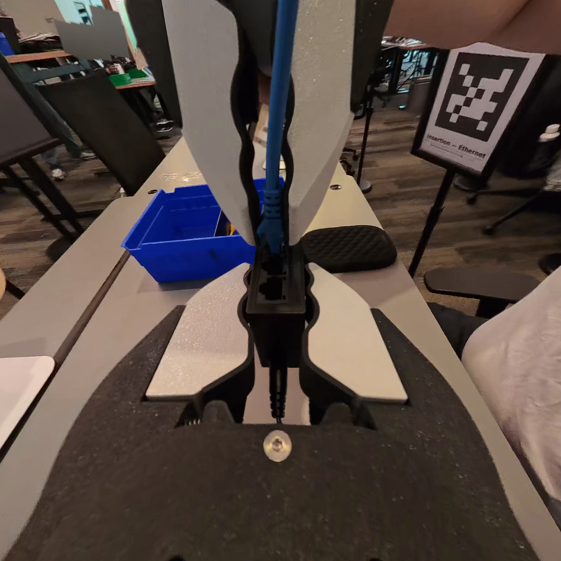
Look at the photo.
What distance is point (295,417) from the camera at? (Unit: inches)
About 11.2 in.

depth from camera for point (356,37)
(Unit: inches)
About 3.1 in.

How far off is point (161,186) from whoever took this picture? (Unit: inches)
About 34.4 in.

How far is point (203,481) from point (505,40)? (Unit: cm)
About 41.9 cm.

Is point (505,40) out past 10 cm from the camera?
Yes.

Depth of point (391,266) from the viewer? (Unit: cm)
About 44.7 cm.

